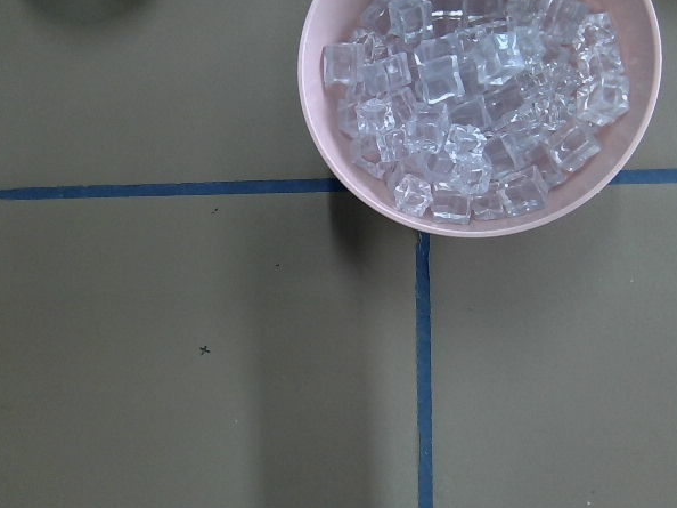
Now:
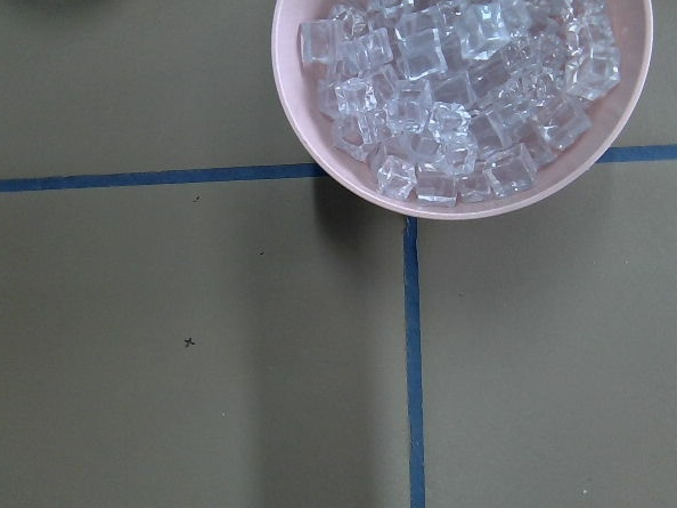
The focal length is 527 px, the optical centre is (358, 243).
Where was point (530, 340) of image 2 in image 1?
[537, 355]
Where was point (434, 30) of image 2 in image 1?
[453, 56]
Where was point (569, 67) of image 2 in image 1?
[580, 94]
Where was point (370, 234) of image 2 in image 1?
[384, 248]
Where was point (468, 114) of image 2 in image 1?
[484, 136]
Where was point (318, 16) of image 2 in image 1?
[340, 39]
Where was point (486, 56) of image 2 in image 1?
[501, 82]
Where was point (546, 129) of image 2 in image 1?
[557, 152]
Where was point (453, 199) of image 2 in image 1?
[466, 217]
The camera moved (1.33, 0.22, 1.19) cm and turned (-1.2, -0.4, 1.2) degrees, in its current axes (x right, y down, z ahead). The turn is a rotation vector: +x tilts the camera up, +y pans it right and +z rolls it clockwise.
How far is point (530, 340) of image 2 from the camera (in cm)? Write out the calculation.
In image 1: (537, 355)
Lens distortion: small
With the camera's turn undone = (537, 355) rotated by (1.2, 0.4, -1.2) degrees = (543, 340)
Parallax in x = 543 − 530 = 13 px
Pixels from centre = 543 − 358 = 185 px
Depth = (focal length × move right − pixels from centre × move ahead) / parallax = (527 × 1.33 − 185 × 1.19) / 13 = (700.91 − 220.15) / 13 = 480.76 / 13 = 37.0 cm
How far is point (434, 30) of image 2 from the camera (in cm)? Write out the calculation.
In image 1: (453, 56)
Lens distortion: small
With the camera's turn undone = (453, 56) rotated by (1.2, 0.4, -1.2) degrees = (453, 41)
Parallax in x = 453 − 434 = 19 px
Pixels from centre = 453 − 358 = 95 px
Depth = (focal length × move right − pixels from centre × move ahead) / parallax = (527 × 1.33 − 95 × 1.19) / 19 = (700.91 − 113.05) / 19 = 587.86 / 19 = 30.9 cm
